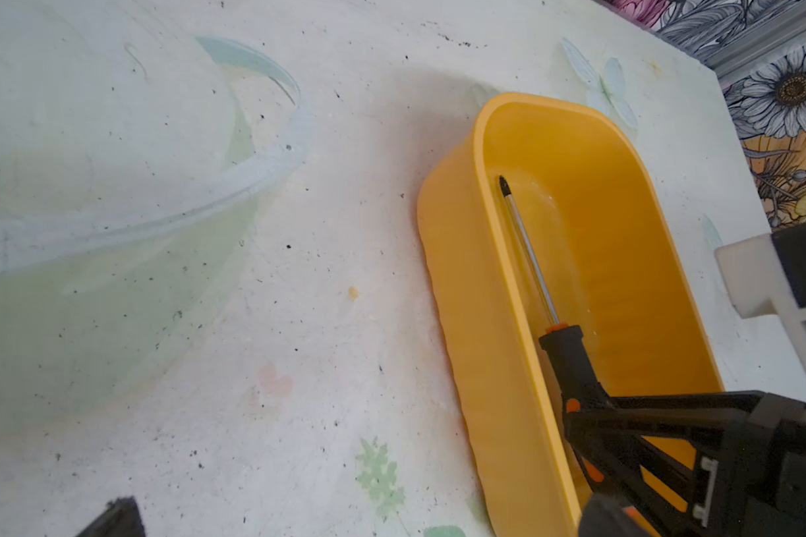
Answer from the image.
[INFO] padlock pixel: not in this picture
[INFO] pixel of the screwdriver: 536,261
